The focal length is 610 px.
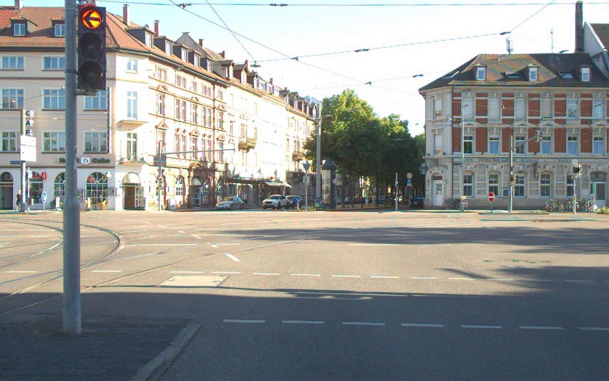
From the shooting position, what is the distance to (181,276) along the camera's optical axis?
10.3 metres

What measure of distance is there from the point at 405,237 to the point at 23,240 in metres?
11.3

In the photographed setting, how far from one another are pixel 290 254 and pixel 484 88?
48.1 m

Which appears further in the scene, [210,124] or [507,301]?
[210,124]

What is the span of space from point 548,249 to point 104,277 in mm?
11064

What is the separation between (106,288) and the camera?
29.4 feet

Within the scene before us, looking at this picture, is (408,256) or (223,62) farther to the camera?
(223,62)

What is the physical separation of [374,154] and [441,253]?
54.9 m

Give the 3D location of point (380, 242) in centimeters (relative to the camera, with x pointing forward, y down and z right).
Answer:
(1733, 141, 216)

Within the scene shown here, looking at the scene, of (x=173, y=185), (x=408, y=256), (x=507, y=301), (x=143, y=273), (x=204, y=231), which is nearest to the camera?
(x=507, y=301)

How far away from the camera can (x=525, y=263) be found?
42.4 ft

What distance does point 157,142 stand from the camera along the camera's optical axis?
61.1 metres

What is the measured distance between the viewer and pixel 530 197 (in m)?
57.2

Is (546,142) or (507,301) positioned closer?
(507,301)

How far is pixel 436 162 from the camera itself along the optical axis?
193 feet

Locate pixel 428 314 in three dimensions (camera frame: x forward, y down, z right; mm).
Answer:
(7586, 1472, 1547)

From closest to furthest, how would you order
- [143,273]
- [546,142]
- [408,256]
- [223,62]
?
1. [143,273]
2. [408,256]
3. [546,142]
4. [223,62]

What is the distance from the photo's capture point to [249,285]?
30.9ft

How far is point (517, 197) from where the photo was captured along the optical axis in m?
57.2

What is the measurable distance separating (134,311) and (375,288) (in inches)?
150

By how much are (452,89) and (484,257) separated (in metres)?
45.9

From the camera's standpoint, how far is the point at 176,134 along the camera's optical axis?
6545 centimetres

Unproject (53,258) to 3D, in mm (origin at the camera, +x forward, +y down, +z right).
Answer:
(12955, 1359, -5250)
